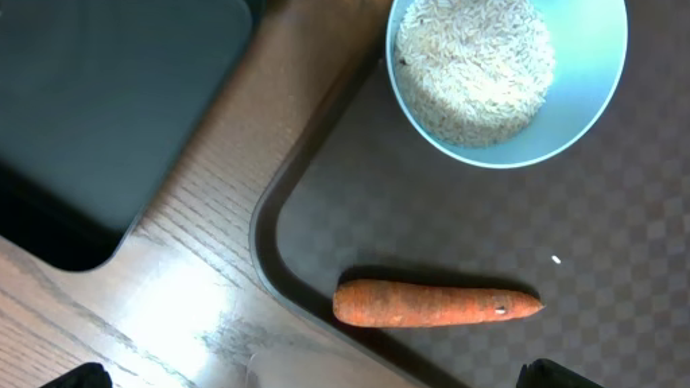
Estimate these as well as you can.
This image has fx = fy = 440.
If you stood in front of the camera facing into its lens, which hand would be on the side of the light blue cup: left or right?
Answer: left
If a hand at the photo's centre reaches for the light blue cup, does it go left or right?
Answer: right
